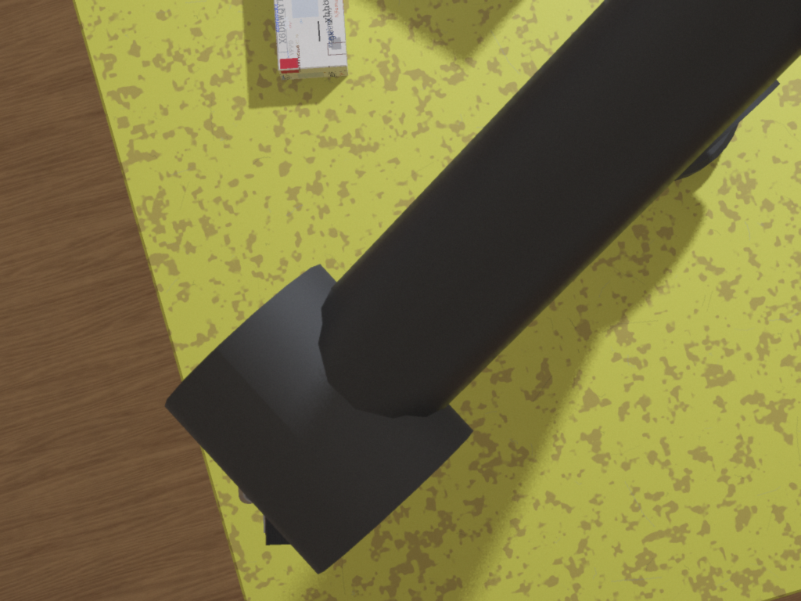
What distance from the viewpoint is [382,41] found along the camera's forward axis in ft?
4.40

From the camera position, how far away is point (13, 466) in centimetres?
222.4

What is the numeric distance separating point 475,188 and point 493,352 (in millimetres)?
68

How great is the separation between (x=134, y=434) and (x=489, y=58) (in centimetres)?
102.0

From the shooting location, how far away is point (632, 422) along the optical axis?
132.7 centimetres

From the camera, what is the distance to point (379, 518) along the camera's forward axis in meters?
0.70

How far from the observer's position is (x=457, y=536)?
132.3cm

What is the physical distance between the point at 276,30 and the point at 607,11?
0.66m

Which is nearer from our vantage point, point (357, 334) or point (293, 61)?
point (357, 334)

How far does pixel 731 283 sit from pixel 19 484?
1.15 metres

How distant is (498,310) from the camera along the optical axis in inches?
27.25

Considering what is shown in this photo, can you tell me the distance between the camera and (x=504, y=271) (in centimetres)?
68.4

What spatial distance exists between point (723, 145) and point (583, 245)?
64.3 cm

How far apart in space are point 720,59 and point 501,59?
0.70 metres

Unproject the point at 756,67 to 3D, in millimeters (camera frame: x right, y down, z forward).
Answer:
(125, -81, 655)

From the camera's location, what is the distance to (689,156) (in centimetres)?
67.5

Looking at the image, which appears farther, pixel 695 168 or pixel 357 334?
pixel 695 168

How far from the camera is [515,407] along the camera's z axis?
4.355ft

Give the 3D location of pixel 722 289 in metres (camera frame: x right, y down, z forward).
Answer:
(0.229, -0.008, 1.332)

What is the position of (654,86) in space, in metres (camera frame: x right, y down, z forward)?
(0.089, -0.075, 0.654)
